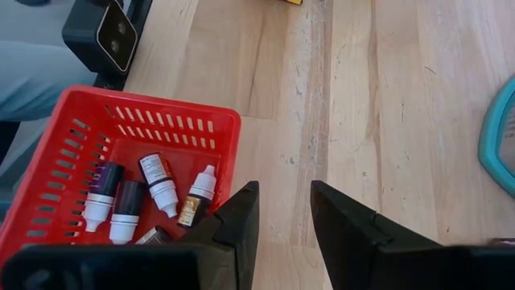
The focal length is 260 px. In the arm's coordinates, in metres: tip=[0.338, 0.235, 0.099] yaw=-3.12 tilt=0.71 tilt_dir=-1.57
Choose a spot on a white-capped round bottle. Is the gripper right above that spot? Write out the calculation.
White-capped round bottle: at (154, 166)
Going straight down, the gripper lands at: (270, 215)
Offset right in the image ≈ -0.085 m
Offset up in the image ≈ 0.032 m
Image right, in the arm's axes = (cos(yaw), sin(yaw)) = (cos(-3.12), sin(-3.12)) = (-1.000, -0.022)
Image up, in the arm's axes = (-sin(yaw), cos(yaw)) = (0.022, -1.000)
Move = offset right × image right + offset up × image up = -0.085 × (-1.000, -0.022) + 0.032 × (0.022, -1.000) = (0.086, -0.030) m
Target = tip + move = (0.338, 0.235) + (0.086, -0.030) = (0.424, 0.205) m
Distance to move = √(0.086² + (-0.030)²) = 0.091 m
Lined up (within 0.02 m)? 0.091 ≥ 0.02, so no
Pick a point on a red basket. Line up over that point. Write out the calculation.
Red basket: at (111, 126)
Going straight down, the gripper lands at: (270, 215)
Offset right in the image ≈ -0.120 m
Offset up in the image ≈ 0.061 m
Image right, in the arm's axes = (cos(yaw), sin(yaw)) = (cos(-3.12), sin(-3.12)) = (-1.000, -0.022)
Image up, in the arm's axes = (-sin(yaw), cos(yaw)) = (0.022, -1.000)
Move = offset right × image right + offset up × image up = -0.120 × (-1.000, -0.022) + 0.061 × (0.022, -1.000) = (0.121, -0.058) m
Target = tip + move = (0.338, 0.235) + (0.121, -0.058) = (0.459, 0.177) m
Distance to move = √(0.121² + (-0.058)²) = 0.134 m
Lined up before moving (within 0.02 m)? 0.134 ≥ 0.02, so no
